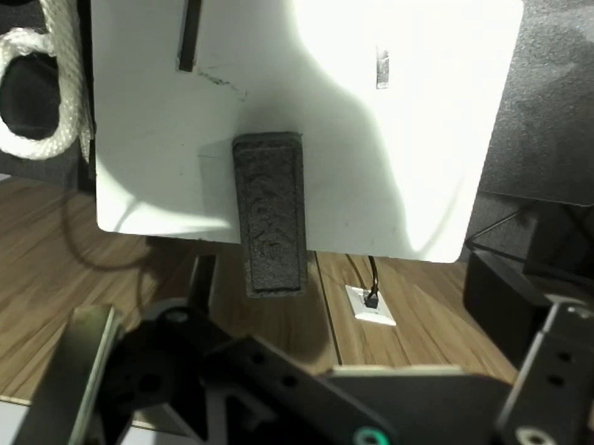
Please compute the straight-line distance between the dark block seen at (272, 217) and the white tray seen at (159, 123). Around 113 millimeters.
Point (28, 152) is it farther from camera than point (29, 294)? No
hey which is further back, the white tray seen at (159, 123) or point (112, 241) Point (112, 241) is deeper.
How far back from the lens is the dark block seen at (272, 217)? The camera is 334 millimeters from the dark block seen at (272, 217).
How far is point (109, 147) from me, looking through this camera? 346 millimeters from the camera.
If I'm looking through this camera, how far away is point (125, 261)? About 925 millimeters.
